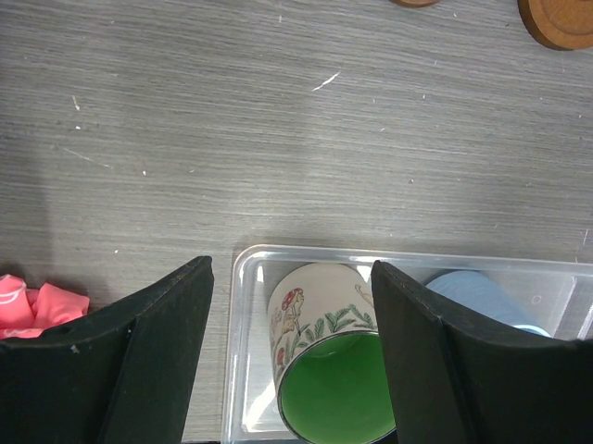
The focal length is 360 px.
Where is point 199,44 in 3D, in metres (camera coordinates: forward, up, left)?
(0.262, 0.130, 0.071)

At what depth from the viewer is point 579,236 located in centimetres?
36.8

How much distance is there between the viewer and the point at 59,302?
0.935 ft

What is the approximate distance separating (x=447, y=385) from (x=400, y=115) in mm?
262

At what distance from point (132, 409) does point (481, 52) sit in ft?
1.10

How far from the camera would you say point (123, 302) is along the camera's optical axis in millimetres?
96

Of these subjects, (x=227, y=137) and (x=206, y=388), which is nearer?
(x=227, y=137)

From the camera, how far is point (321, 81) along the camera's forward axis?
0.928 feet

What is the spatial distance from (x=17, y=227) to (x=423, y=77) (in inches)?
13.68

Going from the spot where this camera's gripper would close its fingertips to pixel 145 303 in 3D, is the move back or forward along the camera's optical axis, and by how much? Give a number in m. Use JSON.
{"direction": "back", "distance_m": 0.055}

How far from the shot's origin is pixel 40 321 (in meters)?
0.28

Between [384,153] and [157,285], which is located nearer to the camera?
[157,285]

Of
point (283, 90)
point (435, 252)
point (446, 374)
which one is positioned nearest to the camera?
point (446, 374)

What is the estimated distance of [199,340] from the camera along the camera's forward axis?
0.13m

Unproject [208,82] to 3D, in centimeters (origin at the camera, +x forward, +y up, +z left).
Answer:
(27.2, 10.6, 6.6)

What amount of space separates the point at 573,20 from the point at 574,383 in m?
0.35

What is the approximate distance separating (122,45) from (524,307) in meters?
0.45

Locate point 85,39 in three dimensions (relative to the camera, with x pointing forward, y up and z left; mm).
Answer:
(251, 129, 147)

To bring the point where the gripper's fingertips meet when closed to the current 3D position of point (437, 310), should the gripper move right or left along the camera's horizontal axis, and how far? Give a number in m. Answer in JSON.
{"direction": "right", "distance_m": 0.038}

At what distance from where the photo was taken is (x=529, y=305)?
38.4 centimetres

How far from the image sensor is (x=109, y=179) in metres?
0.28

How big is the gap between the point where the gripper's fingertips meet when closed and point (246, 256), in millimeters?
177

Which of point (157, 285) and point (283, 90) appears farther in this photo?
point (283, 90)

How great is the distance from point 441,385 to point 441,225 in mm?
284

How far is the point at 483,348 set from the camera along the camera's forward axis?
0.06 metres

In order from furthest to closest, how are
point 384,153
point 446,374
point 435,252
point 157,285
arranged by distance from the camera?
point 435,252, point 384,153, point 157,285, point 446,374

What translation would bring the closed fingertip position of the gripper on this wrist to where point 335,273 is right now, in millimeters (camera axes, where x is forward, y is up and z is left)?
(164, -26, -36)
